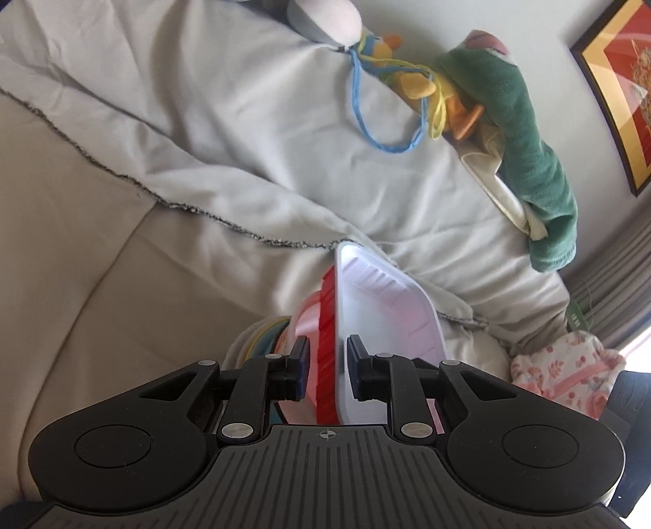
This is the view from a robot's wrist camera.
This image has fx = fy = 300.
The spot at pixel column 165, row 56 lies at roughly 35 cm from the camera.
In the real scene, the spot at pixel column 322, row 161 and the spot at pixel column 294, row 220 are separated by 11 cm, point to point.
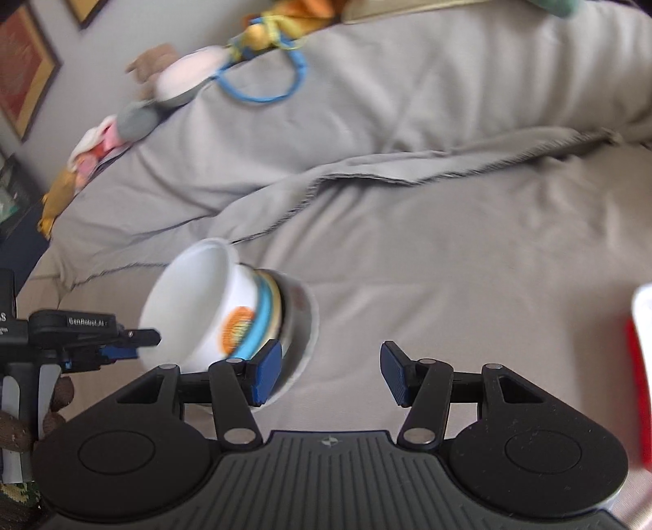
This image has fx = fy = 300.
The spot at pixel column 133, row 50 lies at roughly 57 cm from the camera.
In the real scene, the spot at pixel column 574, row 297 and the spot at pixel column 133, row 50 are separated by 113 cm, point to point.
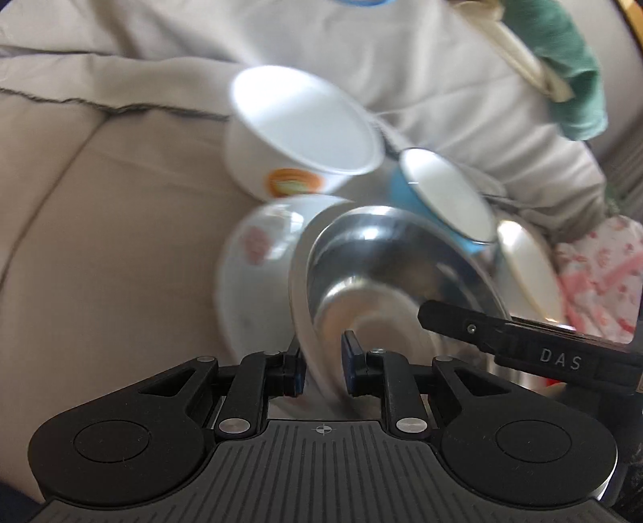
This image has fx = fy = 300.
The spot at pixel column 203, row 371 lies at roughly 8 cm from the camera.
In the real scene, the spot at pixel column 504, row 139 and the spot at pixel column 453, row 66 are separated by 20 cm, point to point.
